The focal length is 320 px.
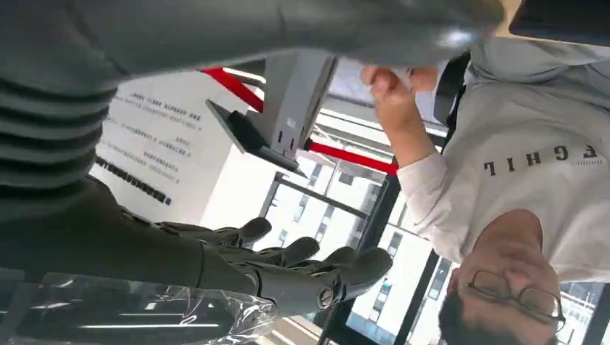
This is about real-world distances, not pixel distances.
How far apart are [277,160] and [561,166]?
897 mm

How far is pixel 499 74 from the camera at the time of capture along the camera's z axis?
2.290ft

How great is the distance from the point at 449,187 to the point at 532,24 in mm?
527

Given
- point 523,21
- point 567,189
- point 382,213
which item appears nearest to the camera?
point 523,21

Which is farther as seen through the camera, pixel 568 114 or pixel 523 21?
pixel 568 114

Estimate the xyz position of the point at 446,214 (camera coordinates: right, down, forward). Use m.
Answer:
(0.331, 0.099, 0.731)

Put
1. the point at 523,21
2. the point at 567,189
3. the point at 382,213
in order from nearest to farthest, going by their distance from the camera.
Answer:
1. the point at 523,21
2. the point at 567,189
3. the point at 382,213

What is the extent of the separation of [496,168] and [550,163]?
0.320 feet

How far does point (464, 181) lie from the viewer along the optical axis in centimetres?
72.6

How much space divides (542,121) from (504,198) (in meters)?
0.187

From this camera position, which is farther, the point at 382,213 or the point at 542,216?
the point at 382,213

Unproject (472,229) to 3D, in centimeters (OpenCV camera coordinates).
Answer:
(37.4, 12.7, 70.0)

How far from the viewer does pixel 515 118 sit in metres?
0.700

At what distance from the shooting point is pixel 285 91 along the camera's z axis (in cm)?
123.2

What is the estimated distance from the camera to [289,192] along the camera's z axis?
13.102 feet

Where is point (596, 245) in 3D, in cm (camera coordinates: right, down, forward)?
(57.2, 14.4, 61.2)

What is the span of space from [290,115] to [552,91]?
0.864 m

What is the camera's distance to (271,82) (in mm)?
1267

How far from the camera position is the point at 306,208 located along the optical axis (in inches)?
153.21

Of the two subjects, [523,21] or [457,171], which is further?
[457,171]

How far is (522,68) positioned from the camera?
2.043 feet

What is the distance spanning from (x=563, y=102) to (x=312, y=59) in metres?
0.905

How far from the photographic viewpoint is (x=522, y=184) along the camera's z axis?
0.658 metres
